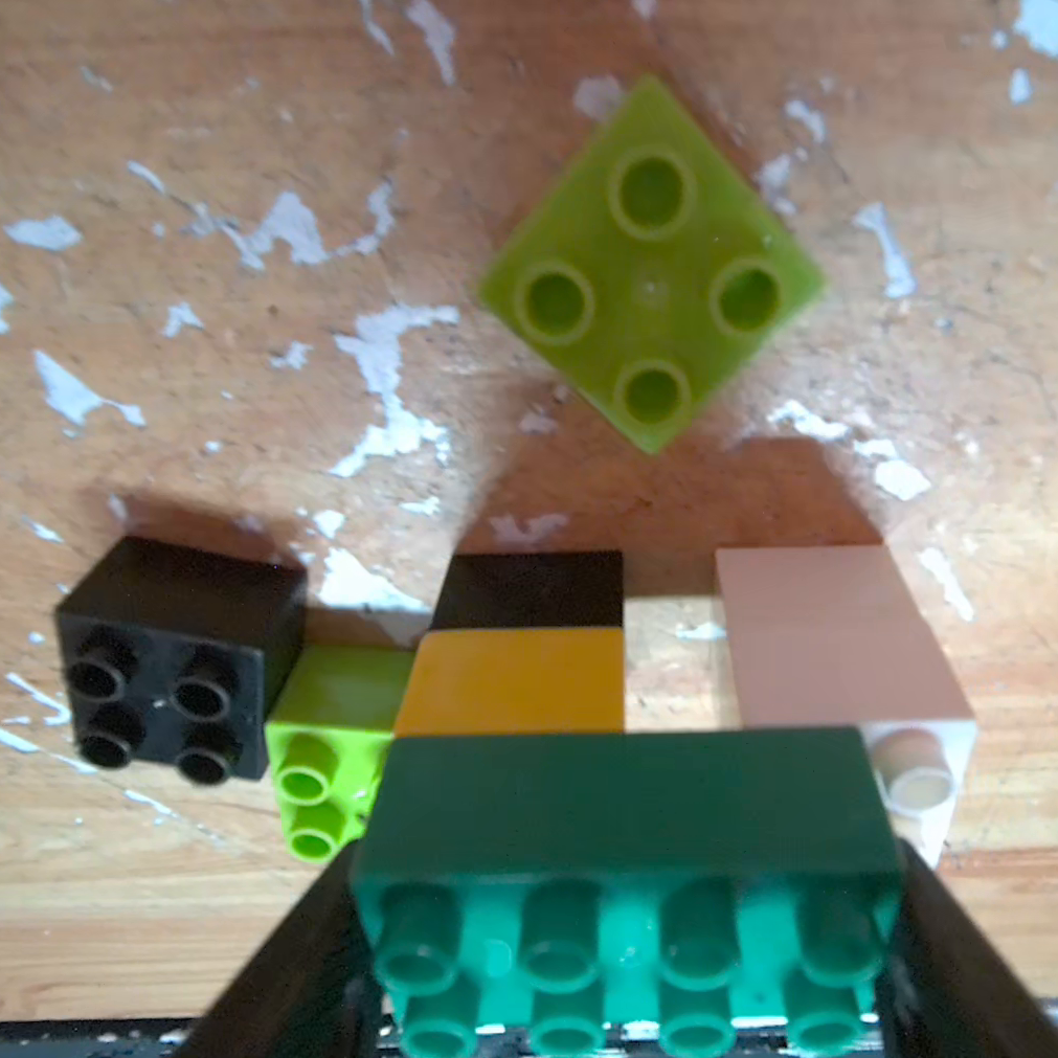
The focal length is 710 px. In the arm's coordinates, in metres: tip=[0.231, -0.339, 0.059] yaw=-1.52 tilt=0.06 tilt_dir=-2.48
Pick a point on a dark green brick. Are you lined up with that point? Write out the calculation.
Dark green brick: pixel (626, 803)
Going straight down, the gripper lands at: (620, 872)
Error right in the image ≈ 0.001 m
Error up in the image ≈ 0.018 m
Image right, in the arm's axes = (cos(yaw), sin(yaw)) = (cos(-1.52), sin(-1.52)) = (0.051, -0.999)
Image up, in the arm's axes = (-sin(yaw), cos(yaw)) = (0.999, 0.051)
Move = error right × image right + error up × image up = 0.001 × (0.051, -0.999) + 0.018 × (0.999, 0.051) = (0.018, 0.000) m
Target = tip + move = (0.231, -0.339) + (0.018, 0.000) = (0.249, -0.339) m
Distance to move = √(0.018² + 0.000²) = 0.018 m
Lined up (within 0.02 m)? 0.018 < 0.02, so yes
